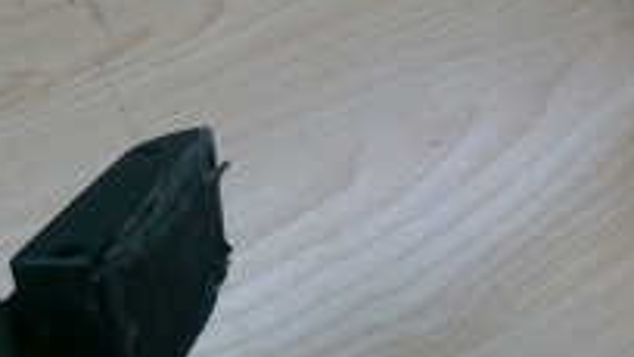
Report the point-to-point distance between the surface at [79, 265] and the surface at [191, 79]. 20.6 cm.
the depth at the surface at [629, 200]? 22.9 cm.
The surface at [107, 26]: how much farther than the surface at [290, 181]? 4.8 cm.
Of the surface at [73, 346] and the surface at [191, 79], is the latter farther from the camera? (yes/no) Yes.
